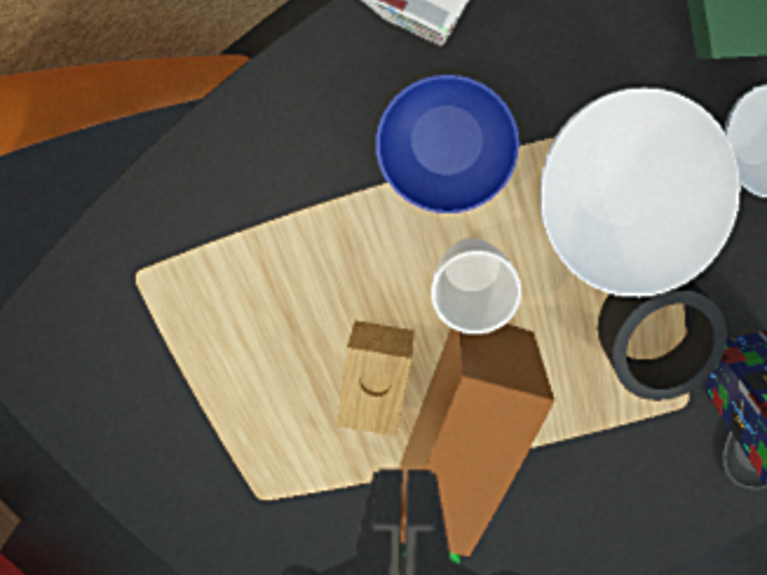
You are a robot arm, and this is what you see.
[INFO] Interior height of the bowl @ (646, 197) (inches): 2.1 inches
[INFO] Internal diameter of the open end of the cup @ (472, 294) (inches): 2.2 inches
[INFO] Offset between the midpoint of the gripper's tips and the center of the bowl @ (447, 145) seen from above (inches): 2.7 inches
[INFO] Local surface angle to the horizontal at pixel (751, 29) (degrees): 0 deg
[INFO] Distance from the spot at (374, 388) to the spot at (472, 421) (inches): 3.8 inches
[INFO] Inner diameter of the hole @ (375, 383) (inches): 1.0 inches
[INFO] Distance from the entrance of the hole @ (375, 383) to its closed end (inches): 0.3 inches
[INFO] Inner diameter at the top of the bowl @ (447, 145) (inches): 3.6 inches
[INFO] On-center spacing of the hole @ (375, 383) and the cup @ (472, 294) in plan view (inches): 4.3 inches
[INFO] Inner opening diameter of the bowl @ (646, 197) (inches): 5.5 inches
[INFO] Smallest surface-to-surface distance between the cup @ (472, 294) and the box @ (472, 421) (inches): 0.4 inches
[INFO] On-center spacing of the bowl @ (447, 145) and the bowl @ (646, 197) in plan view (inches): 5.2 inches
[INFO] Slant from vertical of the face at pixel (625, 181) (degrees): 90 deg
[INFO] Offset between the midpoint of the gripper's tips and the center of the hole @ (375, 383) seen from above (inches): 4.6 inches
